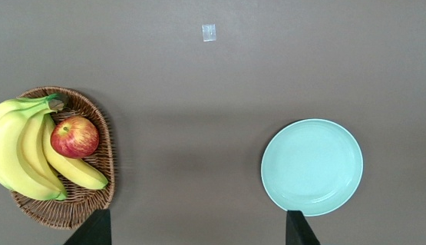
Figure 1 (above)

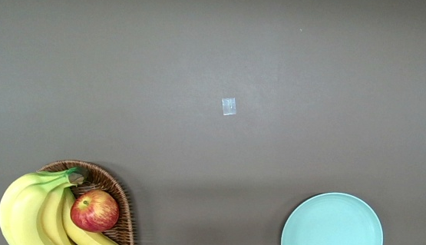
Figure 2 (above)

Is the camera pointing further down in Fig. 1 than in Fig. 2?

yes

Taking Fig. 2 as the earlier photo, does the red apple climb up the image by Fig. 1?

yes

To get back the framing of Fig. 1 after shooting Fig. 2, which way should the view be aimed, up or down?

down

